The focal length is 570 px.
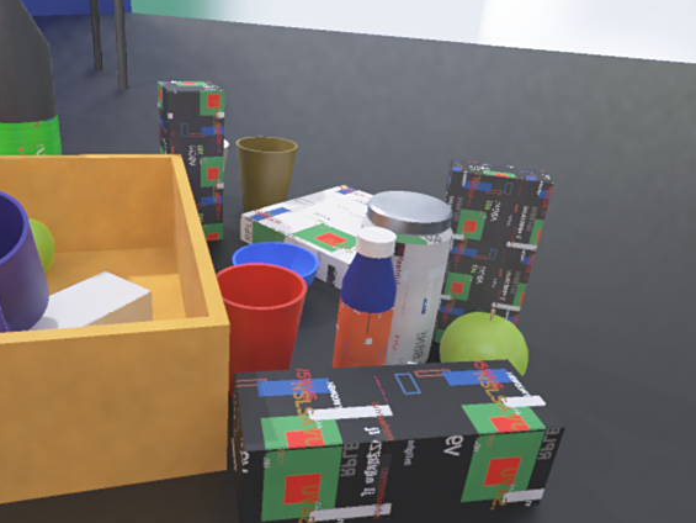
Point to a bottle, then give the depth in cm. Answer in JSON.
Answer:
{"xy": [366, 301], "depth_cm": 44.2}

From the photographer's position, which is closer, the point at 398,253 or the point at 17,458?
the point at 17,458

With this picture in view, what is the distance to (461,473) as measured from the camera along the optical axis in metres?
0.374

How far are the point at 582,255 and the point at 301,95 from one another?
1193 millimetres

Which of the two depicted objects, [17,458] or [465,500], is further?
[465,500]

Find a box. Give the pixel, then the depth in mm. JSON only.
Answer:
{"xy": [387, 443], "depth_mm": 346}

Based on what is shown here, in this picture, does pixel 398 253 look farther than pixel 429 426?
Yes

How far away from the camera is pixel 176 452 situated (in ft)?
1.230

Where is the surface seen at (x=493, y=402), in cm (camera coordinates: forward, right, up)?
(39.0, 9.5, -9.3)

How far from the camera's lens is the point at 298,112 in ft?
5.042

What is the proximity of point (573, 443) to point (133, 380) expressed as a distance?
13.42 inches

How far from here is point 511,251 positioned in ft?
1.728

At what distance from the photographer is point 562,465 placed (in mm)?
445

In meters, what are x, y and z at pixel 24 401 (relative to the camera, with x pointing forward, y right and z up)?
(0.320, -0.191, -0.083)

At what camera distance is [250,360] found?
0.437 meters

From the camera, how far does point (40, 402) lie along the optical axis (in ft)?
1.064

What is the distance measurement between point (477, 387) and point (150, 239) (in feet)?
1.478

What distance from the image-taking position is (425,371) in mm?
411

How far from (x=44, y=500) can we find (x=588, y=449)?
1.302 feet
